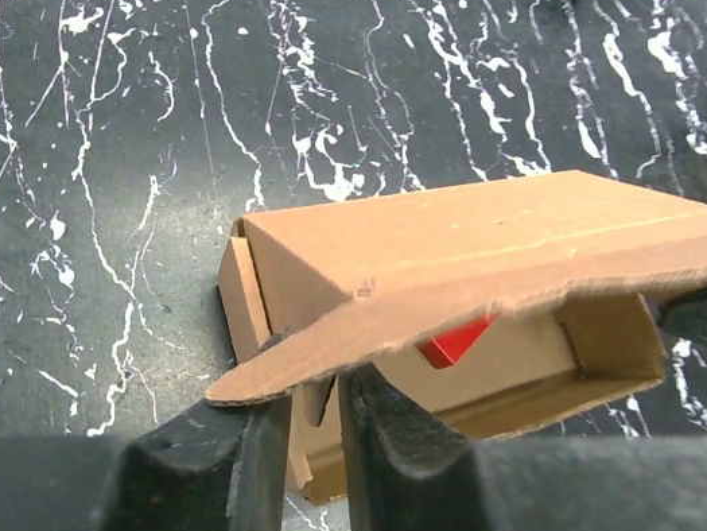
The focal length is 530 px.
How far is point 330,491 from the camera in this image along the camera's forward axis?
19.1 centimetres

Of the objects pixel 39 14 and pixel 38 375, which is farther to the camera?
pixel 39 14

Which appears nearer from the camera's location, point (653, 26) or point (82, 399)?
point (82, 399)

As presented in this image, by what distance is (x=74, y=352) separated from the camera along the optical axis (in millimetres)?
205

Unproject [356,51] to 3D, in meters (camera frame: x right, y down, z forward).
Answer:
(0.001, -0.123, 0.310)

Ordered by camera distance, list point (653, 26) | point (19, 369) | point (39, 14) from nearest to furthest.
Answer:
point (19, 369) < point (39, 14) < point (653, 26)

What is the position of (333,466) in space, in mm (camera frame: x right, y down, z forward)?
(-8, 84, 217)

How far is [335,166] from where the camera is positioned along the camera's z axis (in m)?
0.279

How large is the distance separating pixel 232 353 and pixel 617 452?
0.207 meters

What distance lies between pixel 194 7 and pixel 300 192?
0.388 ft

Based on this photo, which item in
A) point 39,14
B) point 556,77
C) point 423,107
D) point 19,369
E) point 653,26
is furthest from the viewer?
point 653,26

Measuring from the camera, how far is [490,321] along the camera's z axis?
0.268 m

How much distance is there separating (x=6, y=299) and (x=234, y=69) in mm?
159

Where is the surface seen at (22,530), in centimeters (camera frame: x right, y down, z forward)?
(-1.9, 1.5, 2.8)

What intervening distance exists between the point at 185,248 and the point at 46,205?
0.061m

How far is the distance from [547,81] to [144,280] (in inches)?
11.28

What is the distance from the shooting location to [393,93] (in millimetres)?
309

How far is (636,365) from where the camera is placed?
0.831 feet

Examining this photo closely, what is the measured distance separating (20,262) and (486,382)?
0.218 meters

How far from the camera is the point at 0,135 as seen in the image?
223mm

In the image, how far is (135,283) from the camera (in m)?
0.222

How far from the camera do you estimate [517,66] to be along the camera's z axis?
354mm

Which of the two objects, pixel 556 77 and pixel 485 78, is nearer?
pixel 485 78
